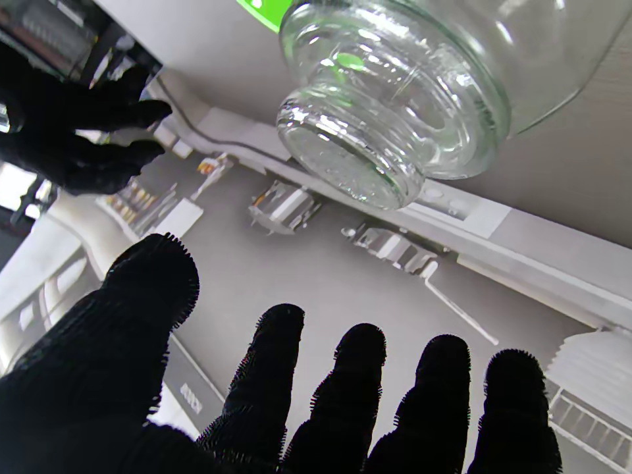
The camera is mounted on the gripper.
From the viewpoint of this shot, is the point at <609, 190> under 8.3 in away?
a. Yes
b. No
b. No
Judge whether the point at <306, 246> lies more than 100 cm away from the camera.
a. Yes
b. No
b. No
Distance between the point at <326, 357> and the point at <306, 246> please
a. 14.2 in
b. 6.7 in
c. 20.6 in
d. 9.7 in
b. 6.7 in
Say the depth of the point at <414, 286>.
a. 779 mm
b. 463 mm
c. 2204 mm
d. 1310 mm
b. 463 mm
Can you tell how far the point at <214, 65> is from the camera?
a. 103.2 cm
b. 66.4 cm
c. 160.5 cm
b. 66.4 cm
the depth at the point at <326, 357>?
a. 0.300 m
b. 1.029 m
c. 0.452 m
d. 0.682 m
c. 0.452 m
